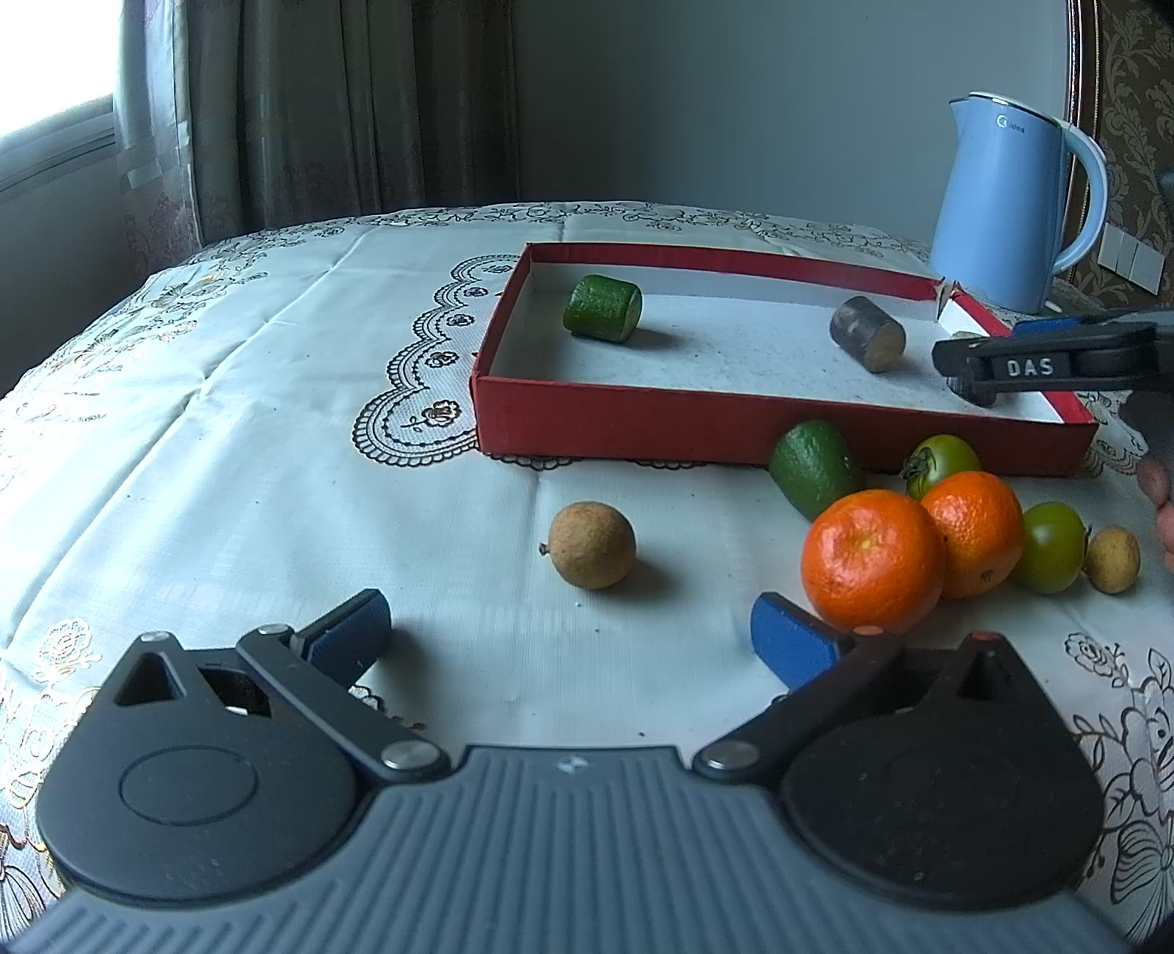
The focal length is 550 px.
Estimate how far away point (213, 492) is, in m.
0.191
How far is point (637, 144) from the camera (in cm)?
108.0
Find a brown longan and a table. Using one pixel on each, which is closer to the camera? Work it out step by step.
Brown longan: at (590, 543), depth ≈ 15.1 cm
Table: at (257, 477), depth ≈ 20.0 cm
Depths: 15.1 < 20.0
Closer to the camera: brown longan
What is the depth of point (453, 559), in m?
0.171
